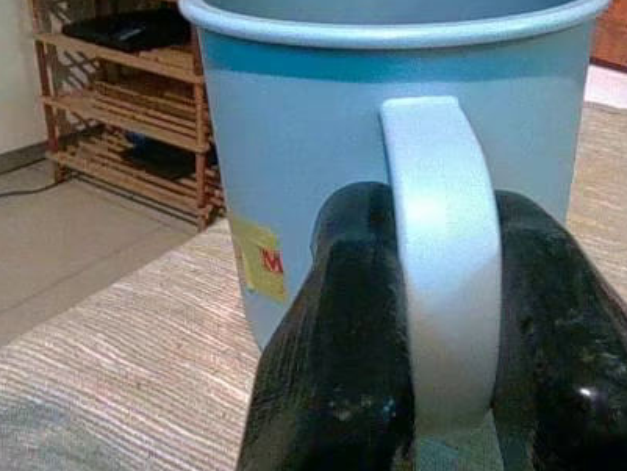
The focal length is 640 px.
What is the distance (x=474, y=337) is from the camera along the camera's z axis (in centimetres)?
7.4

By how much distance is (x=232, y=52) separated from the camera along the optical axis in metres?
0.112

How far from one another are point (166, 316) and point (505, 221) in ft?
0.343

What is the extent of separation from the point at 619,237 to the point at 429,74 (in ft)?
0.499

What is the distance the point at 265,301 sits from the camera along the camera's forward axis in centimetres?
15.0

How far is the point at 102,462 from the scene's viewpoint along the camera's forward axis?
0.452 feet

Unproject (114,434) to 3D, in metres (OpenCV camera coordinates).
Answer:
(-0.039, 0.039, 0.137)

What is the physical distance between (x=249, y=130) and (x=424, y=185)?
0.050 meters

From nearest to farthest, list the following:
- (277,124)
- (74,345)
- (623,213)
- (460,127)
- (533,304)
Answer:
1. (533,304)
2. (460,127)
3. (277,124)
4. (74,345)
5. (623,213)

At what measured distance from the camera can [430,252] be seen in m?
0.073

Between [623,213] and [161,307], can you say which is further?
[623,213]

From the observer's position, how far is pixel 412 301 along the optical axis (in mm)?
73

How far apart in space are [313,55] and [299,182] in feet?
0.085

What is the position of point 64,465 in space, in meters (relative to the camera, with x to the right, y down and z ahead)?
(-0.052, 0.048, 0.146)

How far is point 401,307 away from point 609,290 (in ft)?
0.078

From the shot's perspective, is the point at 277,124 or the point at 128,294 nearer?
the point at 277,124

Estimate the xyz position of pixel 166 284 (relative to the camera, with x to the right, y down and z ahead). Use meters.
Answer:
(-0.038, 0.012, 0.174)

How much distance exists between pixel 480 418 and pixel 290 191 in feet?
0.180

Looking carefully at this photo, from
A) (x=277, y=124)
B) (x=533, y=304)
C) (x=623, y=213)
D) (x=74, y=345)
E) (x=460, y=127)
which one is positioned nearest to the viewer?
(x=533, y=304)

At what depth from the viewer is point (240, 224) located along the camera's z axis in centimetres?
14.6

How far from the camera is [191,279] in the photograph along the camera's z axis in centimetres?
17.7

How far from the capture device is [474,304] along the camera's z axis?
7.3 cm

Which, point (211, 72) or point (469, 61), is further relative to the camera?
point (211, 72)
